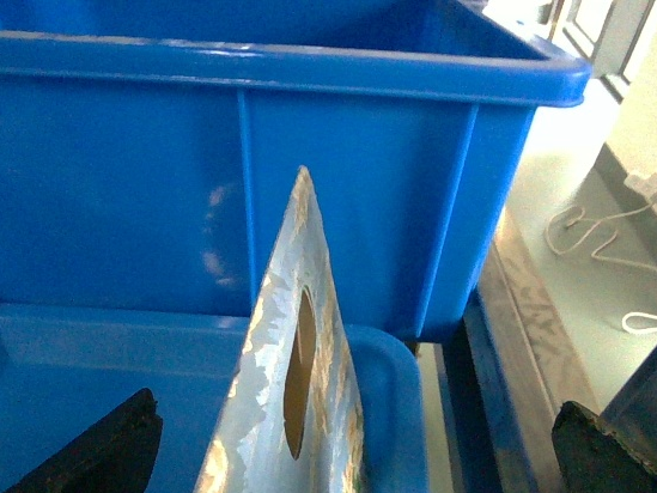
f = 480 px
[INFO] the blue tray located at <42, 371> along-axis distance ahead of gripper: 15 centimetres
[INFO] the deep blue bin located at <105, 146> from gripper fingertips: 18 centimetres
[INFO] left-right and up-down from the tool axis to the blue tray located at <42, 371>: left: 18 centimetres, down: 11 centimetres
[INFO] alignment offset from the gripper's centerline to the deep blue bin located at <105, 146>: left: 11 centimetres, up: 2 centimetres
